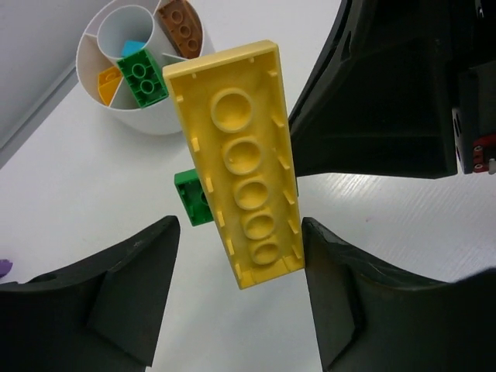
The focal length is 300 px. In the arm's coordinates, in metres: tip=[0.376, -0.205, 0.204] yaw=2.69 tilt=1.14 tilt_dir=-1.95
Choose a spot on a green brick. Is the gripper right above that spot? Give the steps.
Green brick: pixel (140, 69)
Where the gripper would land: (238, 223)
Error right in the picture ≈ -0.117 m
Error up in the picture ≈ 0.166 m
Picture right, in the arm's axes = (cos(yaw), sin(yaw)) = (cos(2.69), sin(2.69)) = (-0.900, 0.436)
Picture up, in the arm's axes = (-sin(yaw), cos(yaw)) = (-0.436, -0.900)
Move = error right × picture right + error up × picture up = -0.117 × (-0.900, 0.436) + 0.166 × (-0.436, -0.900) = (0.033, -0.200) m
Target = tip + move = (0.376, -0.205) + (0.033, -0.200) = (0.409, -0.405) m
Length of the move = √(0.033² + (-0.200)²) = 0.203 m
Lined up (within 0.02 m)? 0.203 ≥ 0.02, so no
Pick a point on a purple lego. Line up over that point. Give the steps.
Purple lego: pixel (5, 265)
Where the gripper would land: (238, 223)
Error right in the picture ≈ -0.354 m
Error up in the picture ≈ -0.017 m
Picture right, in the arm's axes = (cos(yaw), sin(yaw)) = (cos(2.69), sin(2.69)) = (-0.900, 0.436)
Picture up, in the arm's axes = (-sin(yaw), cos(yaw)) = (-0.436, -0.900)
Move = error right × picture right + error up × picture up = -0.354 × (-0.900, 0.436) + (-0.017) × (-0.436, -0.900) = (0.326, -0.139) m
Target = tip + move = (0.376, -0.205) + (0.326, -0.139) = (0.702, -0.344) m
Length of the move = √(0.326² + (-0.139)²) = 0.354 m
Lined up already (within 0.02 m)? 0.354 ≥ 0.02, so no
